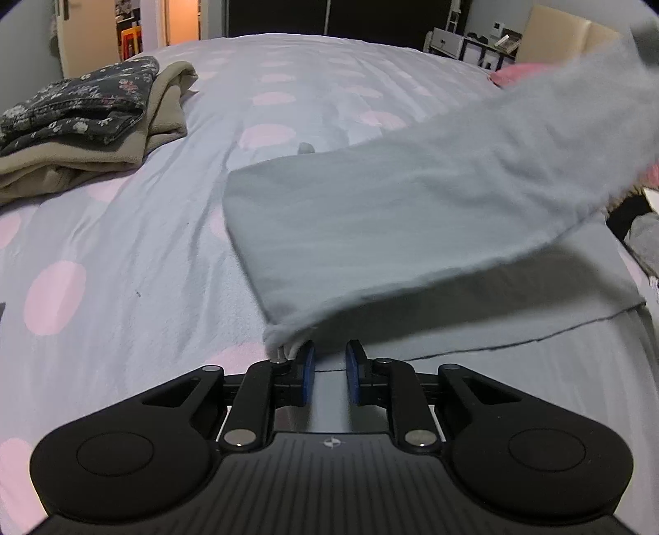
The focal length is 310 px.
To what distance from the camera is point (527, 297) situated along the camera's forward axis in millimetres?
215

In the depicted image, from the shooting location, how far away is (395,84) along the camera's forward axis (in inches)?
22.58

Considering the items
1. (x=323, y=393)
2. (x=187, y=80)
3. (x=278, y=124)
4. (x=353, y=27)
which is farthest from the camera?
(x=353, y=27)

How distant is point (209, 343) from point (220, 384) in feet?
0.287

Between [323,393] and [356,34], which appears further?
[356,34]

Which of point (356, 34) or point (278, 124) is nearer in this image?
point (278, 124)

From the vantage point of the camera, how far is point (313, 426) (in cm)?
14.2

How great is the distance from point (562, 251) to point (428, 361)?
0.232 m

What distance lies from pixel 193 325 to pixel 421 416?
14.8 centimetres

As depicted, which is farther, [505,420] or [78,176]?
[78,176]

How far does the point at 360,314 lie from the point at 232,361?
0.079 metres

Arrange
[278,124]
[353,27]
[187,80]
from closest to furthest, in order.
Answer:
[278,124], [187,80], [353,27]

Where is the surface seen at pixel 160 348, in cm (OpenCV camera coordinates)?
(-10.2, 4.5, 15.7)

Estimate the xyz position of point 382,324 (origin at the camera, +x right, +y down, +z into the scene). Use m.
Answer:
(0.030, 0.031, 0.179)

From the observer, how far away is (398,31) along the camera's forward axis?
167.3cm

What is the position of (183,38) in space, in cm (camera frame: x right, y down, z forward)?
(-156.9, -246.7, 221.3)

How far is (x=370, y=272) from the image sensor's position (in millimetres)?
165

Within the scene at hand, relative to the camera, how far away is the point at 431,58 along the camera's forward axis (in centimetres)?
101.9

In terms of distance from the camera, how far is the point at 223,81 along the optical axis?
488mm

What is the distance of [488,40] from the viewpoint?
139.2 centimetres

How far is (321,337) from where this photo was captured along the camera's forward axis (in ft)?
0.539

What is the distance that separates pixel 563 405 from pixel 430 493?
7.76 inches

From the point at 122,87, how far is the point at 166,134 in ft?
0.285
